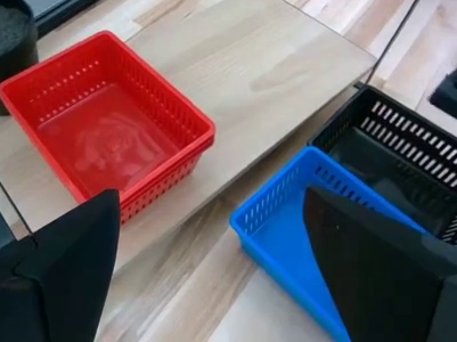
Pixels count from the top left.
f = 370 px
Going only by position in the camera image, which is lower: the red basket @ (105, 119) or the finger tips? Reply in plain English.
The finger tips are lower in the camera image.
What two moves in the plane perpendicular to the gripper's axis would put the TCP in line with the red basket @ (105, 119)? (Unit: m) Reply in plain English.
The sideways and vertical offset from the gripper's axis to the red basket @ (105, 119) is 0.081 m to the left and 0.047 m down.
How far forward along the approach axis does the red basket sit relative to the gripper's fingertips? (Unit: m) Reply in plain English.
The remaining forward travel before the fingers are even with the red basket is 0.246 m.
